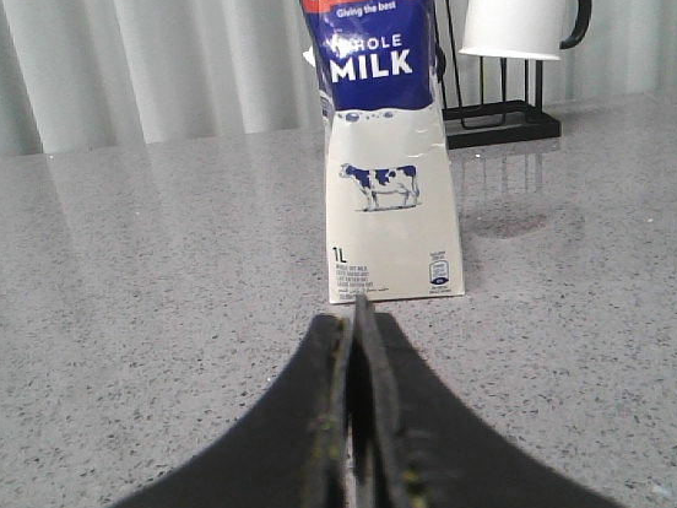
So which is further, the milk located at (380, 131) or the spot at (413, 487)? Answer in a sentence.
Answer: Between the milk located at (380, 131) and the spot at (413, 487), the object deeper in the scene is the milk located at (380, 131).
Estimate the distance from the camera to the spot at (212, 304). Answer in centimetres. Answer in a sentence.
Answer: From the lens, the spot at (212, 304) is about 35.5 cm away.
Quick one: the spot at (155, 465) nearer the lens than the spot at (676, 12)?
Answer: Yes.
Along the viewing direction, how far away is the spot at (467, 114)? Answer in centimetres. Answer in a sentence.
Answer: The photo places the spot at (467, 114) at a depth of 70.9 cm.
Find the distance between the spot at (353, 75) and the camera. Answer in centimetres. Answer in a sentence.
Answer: The photo places the spot at (353, 75) at a depth of 26.7 cm.
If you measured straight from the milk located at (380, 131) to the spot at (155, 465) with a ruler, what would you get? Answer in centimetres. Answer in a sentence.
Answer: From the milk located at (380, 131) to the spot at (155, 465) it is 16.9 cm.
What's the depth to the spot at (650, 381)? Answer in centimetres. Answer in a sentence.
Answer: In camera coordinates, the spot at (650, 381) has a depth of 25.0 cm.
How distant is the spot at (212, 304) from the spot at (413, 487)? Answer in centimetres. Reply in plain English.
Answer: Straight-line distance, the spot at (413, 487) to the spot at (212, 304): 30.1 cm.
